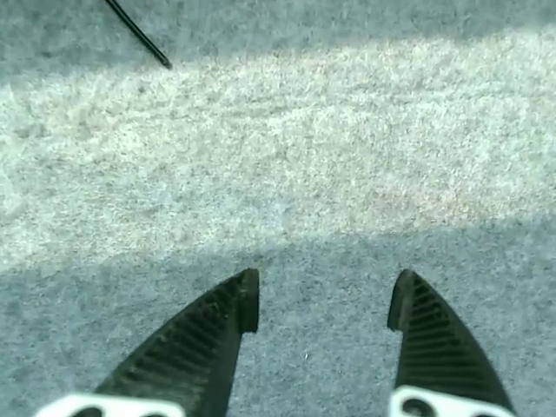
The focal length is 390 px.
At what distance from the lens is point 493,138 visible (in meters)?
0.193

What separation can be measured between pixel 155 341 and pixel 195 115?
0.117 metres

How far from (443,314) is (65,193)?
165 mm

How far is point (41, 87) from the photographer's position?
175mm

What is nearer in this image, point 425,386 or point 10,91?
point 425,386

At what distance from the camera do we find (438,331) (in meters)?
0.099

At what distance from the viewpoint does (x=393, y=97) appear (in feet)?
0.617

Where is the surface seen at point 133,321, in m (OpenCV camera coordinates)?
(-0.074, 0.053, 0.188)

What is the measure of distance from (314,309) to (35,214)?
5.44 inches

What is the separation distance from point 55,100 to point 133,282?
9.0 cm

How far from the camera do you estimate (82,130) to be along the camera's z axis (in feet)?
0.585

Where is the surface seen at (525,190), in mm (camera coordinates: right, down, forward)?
(118, -9, 197)

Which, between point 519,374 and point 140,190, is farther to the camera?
point 519,374

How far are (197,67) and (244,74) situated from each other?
0.85 inches

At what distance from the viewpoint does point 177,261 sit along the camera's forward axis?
0.187 metres

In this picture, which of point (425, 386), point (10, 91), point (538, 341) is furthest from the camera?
point (538, 341)

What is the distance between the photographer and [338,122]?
187 mm

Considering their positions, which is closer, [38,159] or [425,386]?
[425,386]

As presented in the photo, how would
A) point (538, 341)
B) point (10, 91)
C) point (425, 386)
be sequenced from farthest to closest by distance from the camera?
point (538, 341) > point (10, 91) > point (425, 386)

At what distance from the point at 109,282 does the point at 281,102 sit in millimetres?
117

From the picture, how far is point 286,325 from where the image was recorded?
0.194 meters

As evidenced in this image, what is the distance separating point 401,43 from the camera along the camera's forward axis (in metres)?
0.186

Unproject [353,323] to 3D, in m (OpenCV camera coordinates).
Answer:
(0.032, 0.057, 0.196)
